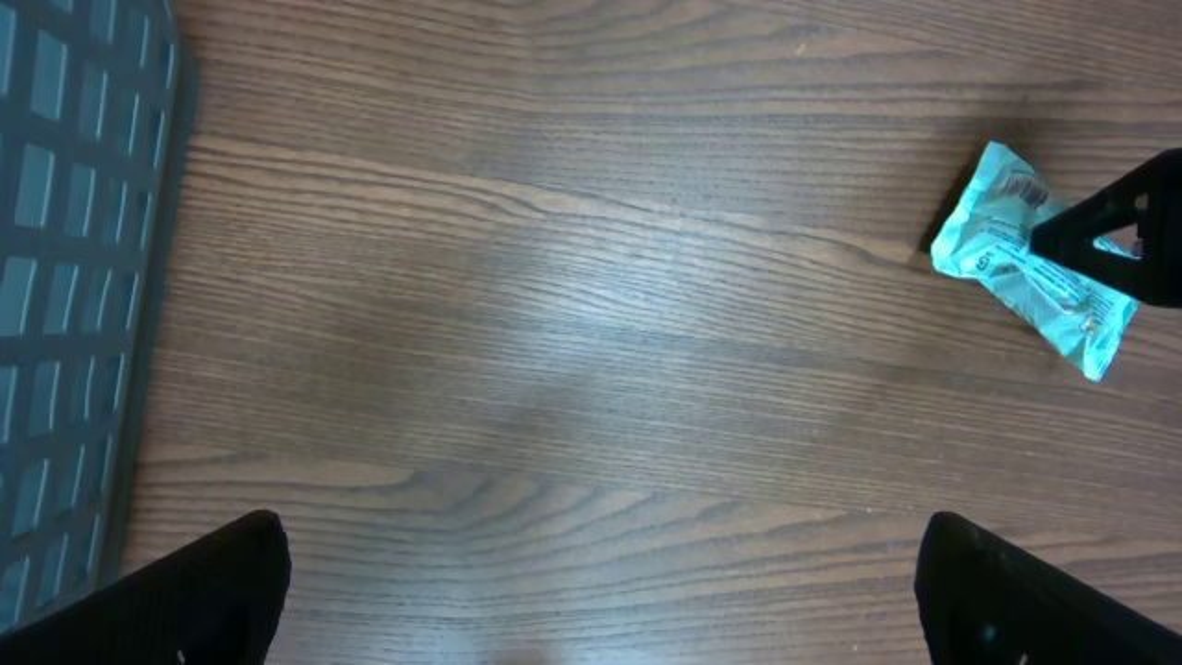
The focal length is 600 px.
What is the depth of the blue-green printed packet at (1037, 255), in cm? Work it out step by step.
Physical span ≈ 10.9 cm
Opposite edges: (960, 200), (1129, 320)
Span in pixels = √((1129 − 960)² + (320 − 200)²) = 207 px
Depth = focal length × physical span / span in pixels = 600 × 10.9 / 207 = 31.6 cm
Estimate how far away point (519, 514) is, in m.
0.334
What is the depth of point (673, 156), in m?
0.341
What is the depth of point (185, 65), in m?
0.300
